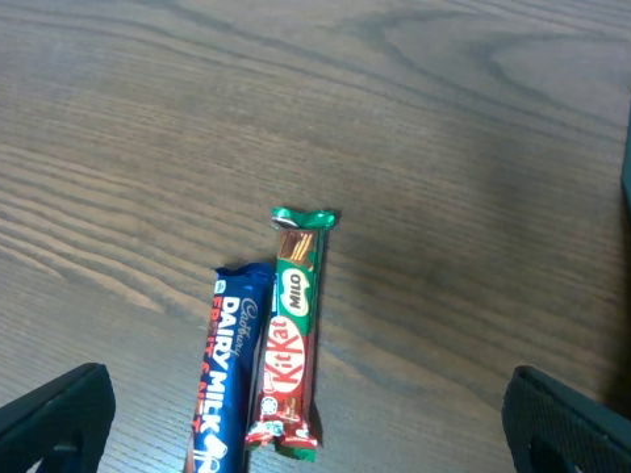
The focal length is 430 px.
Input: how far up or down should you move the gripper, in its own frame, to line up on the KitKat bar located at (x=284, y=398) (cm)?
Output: down: 10.8 cm
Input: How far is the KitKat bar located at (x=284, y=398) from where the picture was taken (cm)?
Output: roughly 23.0 cm
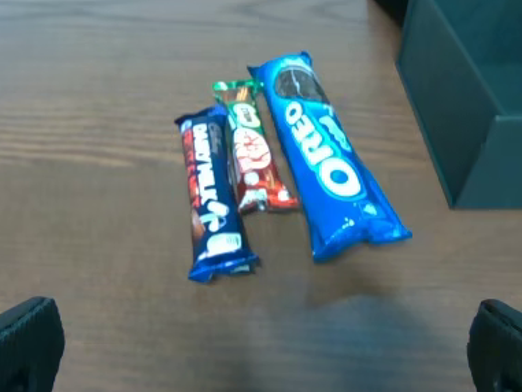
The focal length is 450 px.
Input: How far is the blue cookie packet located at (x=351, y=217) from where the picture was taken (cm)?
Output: roughly 25.1 cm
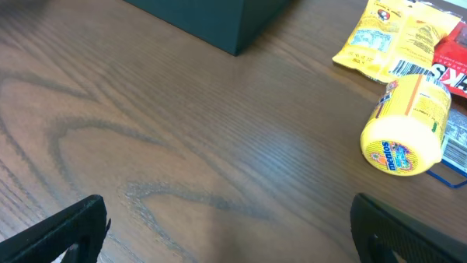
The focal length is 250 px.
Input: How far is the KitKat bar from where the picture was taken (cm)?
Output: roughly 30.1 cm
